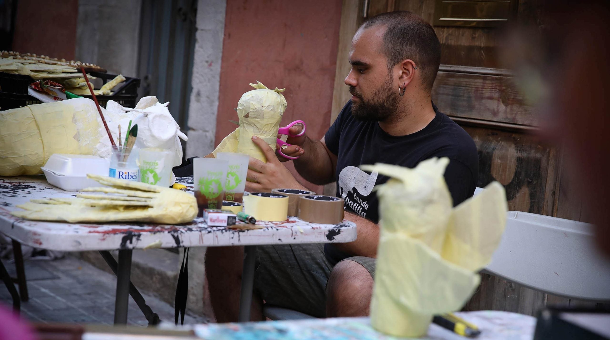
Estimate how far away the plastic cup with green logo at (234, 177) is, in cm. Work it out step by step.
Edges: (232, 152), (232, 200)
Actual span ≈ 14.5 cm
Span in pixels = 200 - 152 = 48 px
Focal length ≈ 540 px
Depth = focal length × actual span / span in pixels = 540 × 14.5 / 48 = 163.1 cm
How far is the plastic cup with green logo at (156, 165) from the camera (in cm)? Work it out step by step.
Edges: (156, 148), (156, 185)
Actual span ≈ 10.9 cm
Span in pixels = 185 - 148 = 37 px
Depth = focal length × actual span / span in pixels = 540 × 10.9 / 37 = 159.1 cm
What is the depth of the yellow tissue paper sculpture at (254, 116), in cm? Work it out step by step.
Edges: (260, 82), (241, 153)
Actual span ≈ 26.1 cm
Span in pixels = √((260 - 241)² + (153 - 82)²) = 73 px
Depth = focal length × actual span / span in pixels = 540 × 26.1 / 73 = 193.1 cm
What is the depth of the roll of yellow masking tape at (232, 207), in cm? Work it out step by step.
Edges: (221, 205), (242, 209)
Actual span ≈ 6.0 cm
Span in pixels = √((242 - 221)² + (209 - 205)²) = 21 px
Depth = focal length × actual span / span in pixels = 540 × 6.0 / 21 = 154.3 cm
